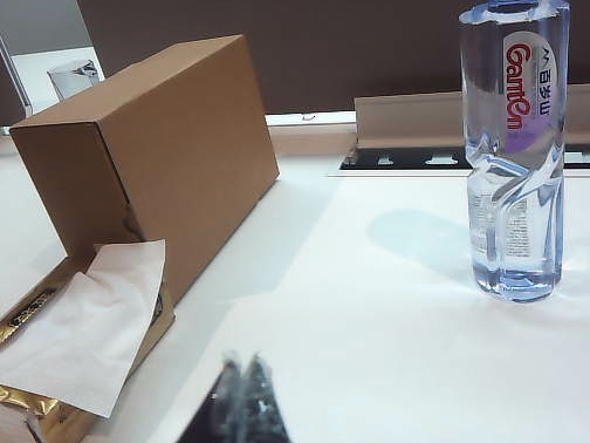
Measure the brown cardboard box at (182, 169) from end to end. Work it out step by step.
True span ≈ 24.1 cm
Edge pixels: (56, 230), (266, 129)
Span in the image = √((266 - 56)² + (230 - 129)²) = 233 px
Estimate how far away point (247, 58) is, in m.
0.561
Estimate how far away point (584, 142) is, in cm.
58.6
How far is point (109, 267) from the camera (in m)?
0.407
